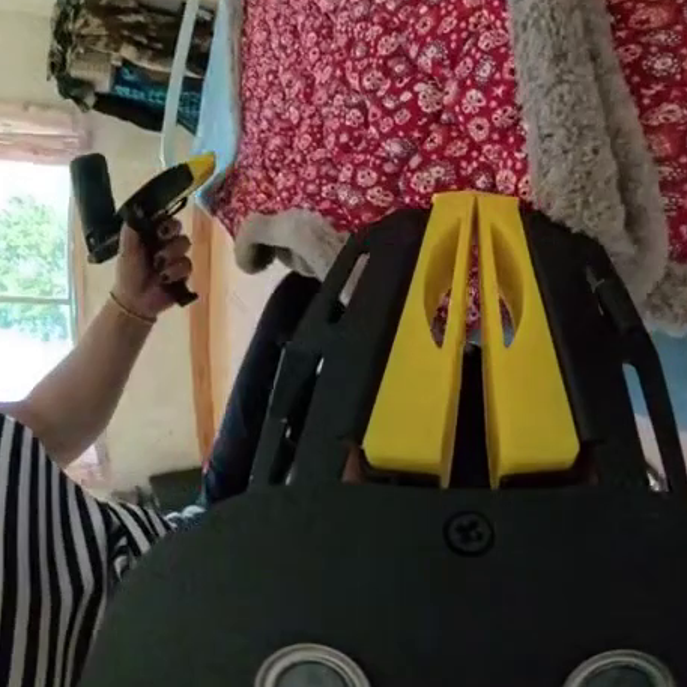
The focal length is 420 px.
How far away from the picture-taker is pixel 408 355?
0.256ft

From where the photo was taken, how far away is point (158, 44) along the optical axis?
57.27 inches

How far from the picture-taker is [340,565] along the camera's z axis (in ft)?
0.177

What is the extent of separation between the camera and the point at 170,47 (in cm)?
147.8

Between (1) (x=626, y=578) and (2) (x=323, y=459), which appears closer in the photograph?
(1) (x=626, y=578)

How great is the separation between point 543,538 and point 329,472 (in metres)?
0.033

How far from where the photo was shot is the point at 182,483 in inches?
119.18

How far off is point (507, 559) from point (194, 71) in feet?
6.702

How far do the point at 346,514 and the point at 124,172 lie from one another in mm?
2752

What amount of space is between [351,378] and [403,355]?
1.0cm

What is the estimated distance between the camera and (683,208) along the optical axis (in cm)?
10.5

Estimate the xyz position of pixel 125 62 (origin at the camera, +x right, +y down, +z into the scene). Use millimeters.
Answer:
(-1062, -1108, 1532)

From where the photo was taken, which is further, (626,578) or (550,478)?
(550,478)

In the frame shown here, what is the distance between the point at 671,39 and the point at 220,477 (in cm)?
52.2

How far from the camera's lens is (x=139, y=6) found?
137.5 centimetres

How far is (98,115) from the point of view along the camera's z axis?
206.6 centimetres

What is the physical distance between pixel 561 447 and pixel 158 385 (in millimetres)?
3151

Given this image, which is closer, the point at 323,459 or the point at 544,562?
the point at 544,562

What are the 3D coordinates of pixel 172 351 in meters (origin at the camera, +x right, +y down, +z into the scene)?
(-1.164, 0.100, 2.903)

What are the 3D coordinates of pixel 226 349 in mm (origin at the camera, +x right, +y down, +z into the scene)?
(-738, 61, 2742)

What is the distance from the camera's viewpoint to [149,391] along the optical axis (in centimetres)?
289.4
